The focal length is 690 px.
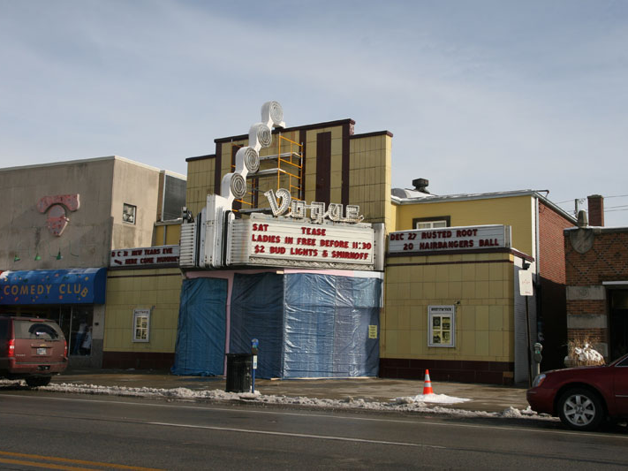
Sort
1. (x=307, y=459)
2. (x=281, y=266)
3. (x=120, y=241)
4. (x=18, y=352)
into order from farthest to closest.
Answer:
1. (x=120, y=241)
2. (x=281, y=266)
3. (x=18, y=352)
4. (x=307, y=459)

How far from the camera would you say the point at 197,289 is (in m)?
25.0

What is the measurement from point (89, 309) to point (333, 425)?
21005 millimetres

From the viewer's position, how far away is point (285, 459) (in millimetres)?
8554

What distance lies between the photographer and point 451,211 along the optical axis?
90.4 ft

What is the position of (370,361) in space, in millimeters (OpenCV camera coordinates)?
(2038, 4553, 24765)

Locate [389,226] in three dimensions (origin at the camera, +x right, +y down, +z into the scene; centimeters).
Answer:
(284, -33, 2594)

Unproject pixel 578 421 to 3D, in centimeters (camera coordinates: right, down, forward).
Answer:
(472, 330, 1216)

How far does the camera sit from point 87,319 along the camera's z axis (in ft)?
99.7

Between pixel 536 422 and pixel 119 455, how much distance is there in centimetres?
818

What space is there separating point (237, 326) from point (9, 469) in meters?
16.3

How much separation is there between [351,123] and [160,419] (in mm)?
16349

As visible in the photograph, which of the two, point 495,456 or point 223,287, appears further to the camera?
point 223,287

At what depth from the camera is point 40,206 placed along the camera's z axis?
31943 mm

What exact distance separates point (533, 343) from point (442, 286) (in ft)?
13.6

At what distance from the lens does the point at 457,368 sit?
76.7 feet

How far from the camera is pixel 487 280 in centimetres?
2328

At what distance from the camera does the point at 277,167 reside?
27154 millimetres

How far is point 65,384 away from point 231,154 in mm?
12034

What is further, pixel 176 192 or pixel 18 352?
pixel 176 192

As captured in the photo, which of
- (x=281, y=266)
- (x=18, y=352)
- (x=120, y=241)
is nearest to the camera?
(x=18, y=352)

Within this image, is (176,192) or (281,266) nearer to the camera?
(281,266)

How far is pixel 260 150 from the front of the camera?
90.3 feet
